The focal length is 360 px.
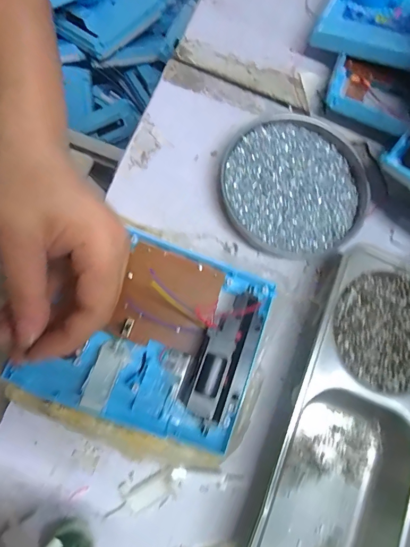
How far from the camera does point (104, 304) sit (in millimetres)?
187

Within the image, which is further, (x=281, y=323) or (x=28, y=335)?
(x=281, y=323)

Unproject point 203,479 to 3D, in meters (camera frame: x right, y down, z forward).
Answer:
(-0.001, 0.164, 0.286)

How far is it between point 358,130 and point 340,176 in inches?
2.38

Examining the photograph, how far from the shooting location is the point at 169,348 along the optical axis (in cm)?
27.2

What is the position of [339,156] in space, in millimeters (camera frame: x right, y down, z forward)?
(131, -113, 350)

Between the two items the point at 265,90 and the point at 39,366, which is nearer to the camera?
the point at 39,366

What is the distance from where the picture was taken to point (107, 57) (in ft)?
2.053

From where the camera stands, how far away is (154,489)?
0.913 feet

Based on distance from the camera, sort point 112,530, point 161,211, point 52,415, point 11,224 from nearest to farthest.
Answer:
point 11,224
point 52,415
point 112,530
point 161,211

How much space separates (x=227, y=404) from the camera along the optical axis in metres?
0.252

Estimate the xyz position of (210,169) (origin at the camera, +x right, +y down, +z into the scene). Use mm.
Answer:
(5, -100, 347)

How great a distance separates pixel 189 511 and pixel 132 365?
12.4 centimetres

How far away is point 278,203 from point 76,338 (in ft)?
0.735

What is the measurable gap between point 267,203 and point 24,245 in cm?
22.1

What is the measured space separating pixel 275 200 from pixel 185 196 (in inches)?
3.36

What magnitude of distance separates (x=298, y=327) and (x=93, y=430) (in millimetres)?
191

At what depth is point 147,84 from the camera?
0.695 m

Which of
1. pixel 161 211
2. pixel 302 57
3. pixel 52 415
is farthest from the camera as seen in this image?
pixel 302 57

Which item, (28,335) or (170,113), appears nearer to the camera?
(28,335)

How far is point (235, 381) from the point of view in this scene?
257mm

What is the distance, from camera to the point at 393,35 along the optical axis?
33.6 centimetres

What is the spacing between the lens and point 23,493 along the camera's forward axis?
267 millimetres
